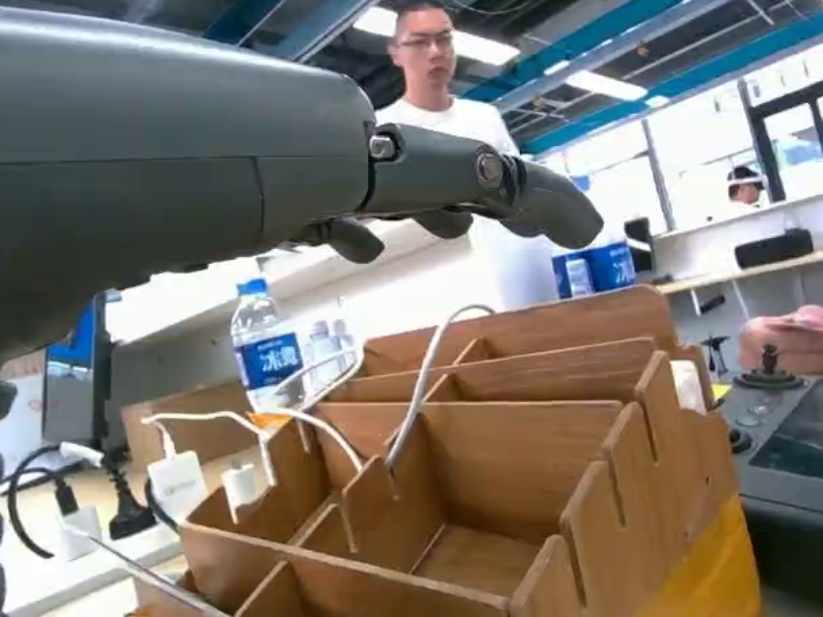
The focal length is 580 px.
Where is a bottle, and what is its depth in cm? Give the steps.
Location: (267, 352)
Edges: (236, 354), (295, 338)
Size in pixels = √((295 - 236)² + (354 - 338)²) = 61 px
True size ≈ 6.0 cm
Distance from the camera = focal length × true size / size in pixels = 580 × 6.0 / 61 = 57.0 cm
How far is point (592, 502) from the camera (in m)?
0.153
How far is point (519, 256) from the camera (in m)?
0.514
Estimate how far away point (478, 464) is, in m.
0.228
